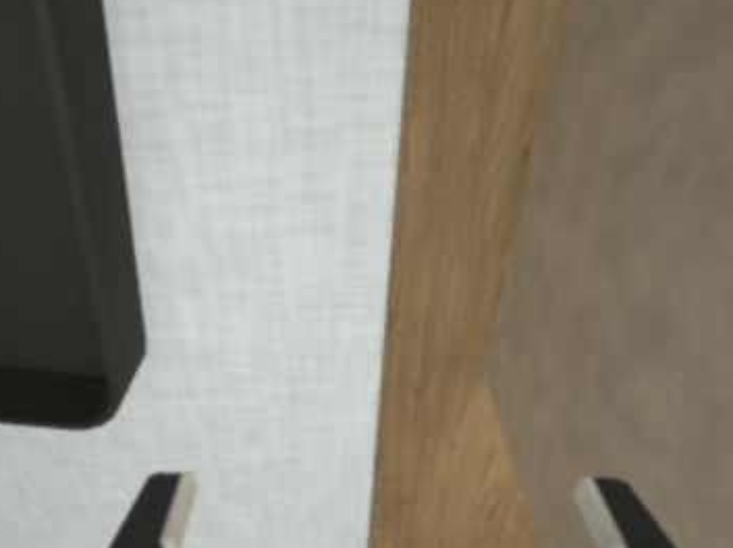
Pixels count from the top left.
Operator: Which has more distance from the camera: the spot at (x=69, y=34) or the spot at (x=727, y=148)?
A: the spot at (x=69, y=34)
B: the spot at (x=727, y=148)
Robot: B: the spot at (x=727, y=148)
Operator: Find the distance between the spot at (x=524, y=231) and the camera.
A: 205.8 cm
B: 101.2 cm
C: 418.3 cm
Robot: B: 101.2 cm
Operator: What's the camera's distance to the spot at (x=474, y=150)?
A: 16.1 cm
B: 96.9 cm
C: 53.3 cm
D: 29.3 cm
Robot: B: 96.9 cm
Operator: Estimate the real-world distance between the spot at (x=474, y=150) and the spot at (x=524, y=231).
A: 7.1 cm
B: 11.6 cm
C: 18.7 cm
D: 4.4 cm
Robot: C: 18.7 cm
